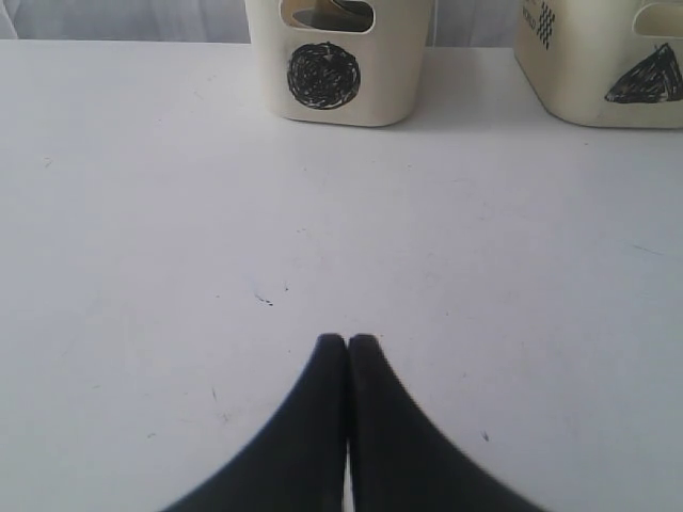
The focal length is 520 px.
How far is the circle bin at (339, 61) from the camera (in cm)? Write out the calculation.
Physical size ≈ 14.7 cm
Edge pixels: (258, 62), (421, 62)
Apparent size = 421 − 258 = 163 px
Distance = focal length × physical size ÷ apparent size = 520 × 14.7 ÷ 163 = 46.9 cm
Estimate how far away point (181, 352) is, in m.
0.295
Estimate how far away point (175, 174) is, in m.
0.440
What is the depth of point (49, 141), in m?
0.479
